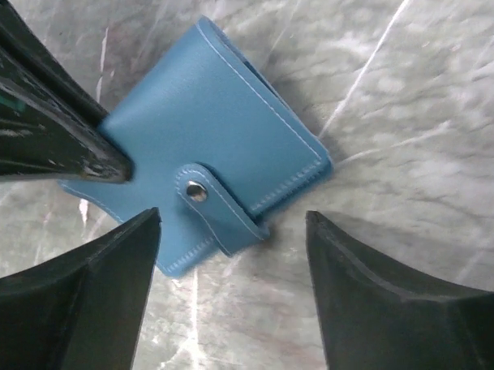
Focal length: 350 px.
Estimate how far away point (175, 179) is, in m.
0.152
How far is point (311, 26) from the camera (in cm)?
15.2
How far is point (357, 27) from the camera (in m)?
0.145
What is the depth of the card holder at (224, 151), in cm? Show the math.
Actual size: about 8.3 cm
Opposite edges: (128, 95), (268, 233)
Apparent size = sqrt((268 - 128)^2 + (233 - 95)^2) = 197 px
Depth = focal length * actual size / apparent size = 350 * 8.3 / 197 = 14.7 cm
